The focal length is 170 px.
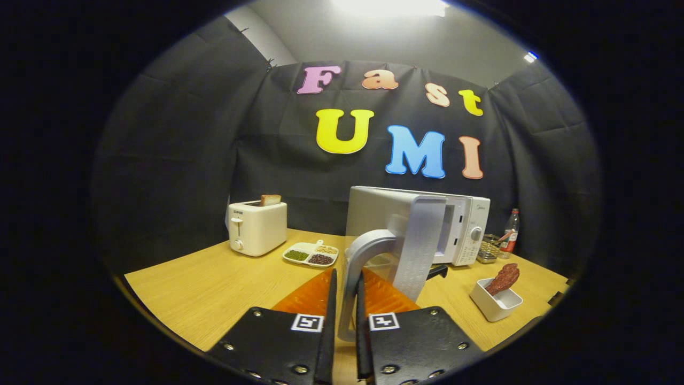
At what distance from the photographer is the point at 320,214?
849mm

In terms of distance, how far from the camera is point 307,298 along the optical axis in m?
0.087

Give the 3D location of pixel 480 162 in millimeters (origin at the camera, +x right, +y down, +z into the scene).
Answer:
(813, -256, 828)

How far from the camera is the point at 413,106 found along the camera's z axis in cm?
84.8

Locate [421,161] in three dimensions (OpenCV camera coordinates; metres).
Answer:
(0.389, -0.225, 0.841)

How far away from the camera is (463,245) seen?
1.319 feet

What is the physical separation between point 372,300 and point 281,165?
88.7cm

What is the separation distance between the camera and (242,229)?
41.2 cm

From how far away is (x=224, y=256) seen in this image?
14.93 inches

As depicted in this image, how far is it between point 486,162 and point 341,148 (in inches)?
35.37

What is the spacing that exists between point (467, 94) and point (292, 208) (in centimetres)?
151.3

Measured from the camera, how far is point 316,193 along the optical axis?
0.852 m

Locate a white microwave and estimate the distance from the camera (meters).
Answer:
(463, 227), 0.404 meters

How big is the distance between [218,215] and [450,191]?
1248 millimetres

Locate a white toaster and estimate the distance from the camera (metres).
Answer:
(256, 227), 0.427 metres

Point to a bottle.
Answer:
(508, 244)

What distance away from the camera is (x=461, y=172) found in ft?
2.738

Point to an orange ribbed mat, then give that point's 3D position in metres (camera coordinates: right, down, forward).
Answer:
(312, 297), at (-0.022, 0.068, 0.090)

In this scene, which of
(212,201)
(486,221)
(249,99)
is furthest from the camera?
(249,99)

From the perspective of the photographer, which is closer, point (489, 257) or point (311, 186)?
point (489, 257)

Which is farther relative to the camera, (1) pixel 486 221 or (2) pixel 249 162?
(2) pixel 249 162

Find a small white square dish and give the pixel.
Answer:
[496,303]
